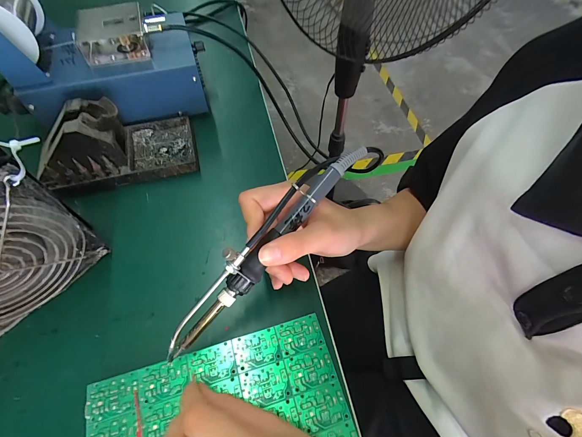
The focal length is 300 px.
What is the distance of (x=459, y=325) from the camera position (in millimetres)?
265

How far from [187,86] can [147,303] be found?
238 millimetres

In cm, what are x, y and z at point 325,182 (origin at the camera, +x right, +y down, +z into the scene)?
(2.6, -2.7, 22.5)

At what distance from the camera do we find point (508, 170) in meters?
0.218

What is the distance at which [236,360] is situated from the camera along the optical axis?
0.748 feet

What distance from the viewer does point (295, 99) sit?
1497 millimetres

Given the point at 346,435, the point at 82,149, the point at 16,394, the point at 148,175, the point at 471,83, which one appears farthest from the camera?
the point at 471,83

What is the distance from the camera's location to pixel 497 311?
0.762ft

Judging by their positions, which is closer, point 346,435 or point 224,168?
point 346,435

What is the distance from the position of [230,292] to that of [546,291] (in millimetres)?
203

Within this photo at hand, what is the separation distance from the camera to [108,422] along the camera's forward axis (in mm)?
206

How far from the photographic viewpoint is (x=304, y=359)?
0.752ft

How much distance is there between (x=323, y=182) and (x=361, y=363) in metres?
0.270

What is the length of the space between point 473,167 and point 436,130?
1421mm

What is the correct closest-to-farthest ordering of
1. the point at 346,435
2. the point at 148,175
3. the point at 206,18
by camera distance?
the point at 346,435, the point at 148,175, the point at 206,18

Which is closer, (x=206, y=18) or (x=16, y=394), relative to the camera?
(x=16, y=394)

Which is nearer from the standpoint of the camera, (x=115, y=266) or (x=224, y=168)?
(x=115, y=266)

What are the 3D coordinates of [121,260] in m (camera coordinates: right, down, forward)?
(-0.161, 0.040, 0.285)

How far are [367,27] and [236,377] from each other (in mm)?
605

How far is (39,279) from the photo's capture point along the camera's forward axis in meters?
0.240

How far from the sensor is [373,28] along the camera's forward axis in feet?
1.826

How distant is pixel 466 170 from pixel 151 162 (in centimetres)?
31.6

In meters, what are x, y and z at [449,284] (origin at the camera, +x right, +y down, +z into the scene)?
(0.145, 0.060, 0.274)
